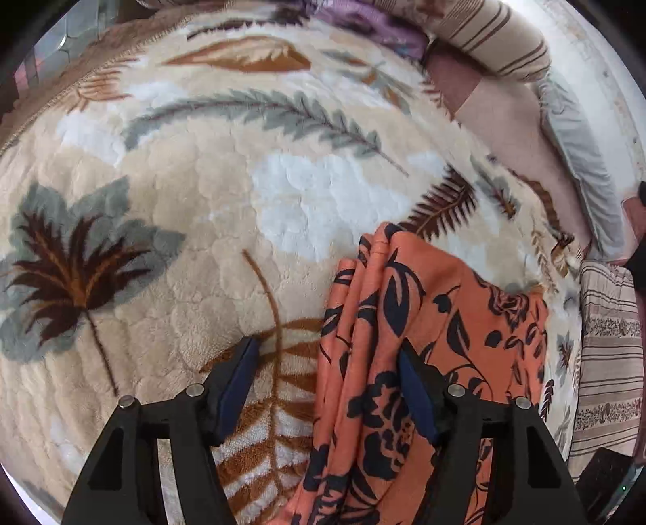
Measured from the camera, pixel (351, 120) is 8 in away.
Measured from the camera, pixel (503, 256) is 10 in away.
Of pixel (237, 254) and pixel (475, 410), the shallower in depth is pixel (475, 410).
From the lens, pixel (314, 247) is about 6 in away.
